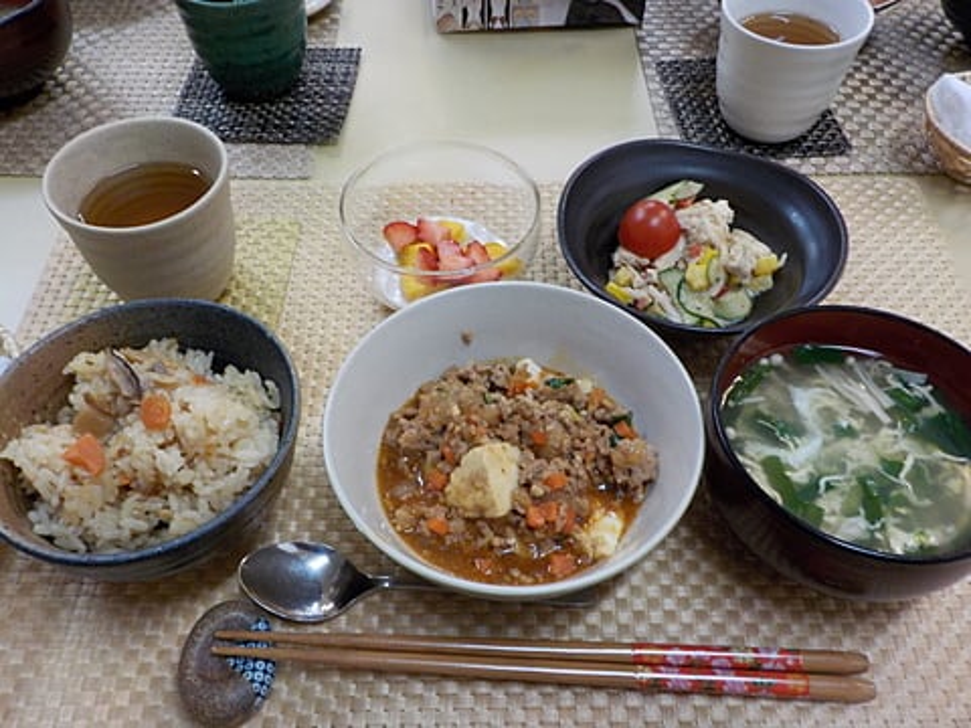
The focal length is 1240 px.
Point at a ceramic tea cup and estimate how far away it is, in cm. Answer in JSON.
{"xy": [146, 207], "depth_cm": 52.3}
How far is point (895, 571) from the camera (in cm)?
40.4
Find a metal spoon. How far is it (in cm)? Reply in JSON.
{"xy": [326, 583], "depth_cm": 44.1}
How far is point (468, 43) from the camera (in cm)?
70.2
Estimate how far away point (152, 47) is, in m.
0.69
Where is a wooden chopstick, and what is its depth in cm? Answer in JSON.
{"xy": [571, 662], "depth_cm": 42.4}
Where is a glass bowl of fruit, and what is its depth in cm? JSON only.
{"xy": [439, 219], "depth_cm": 57.5}
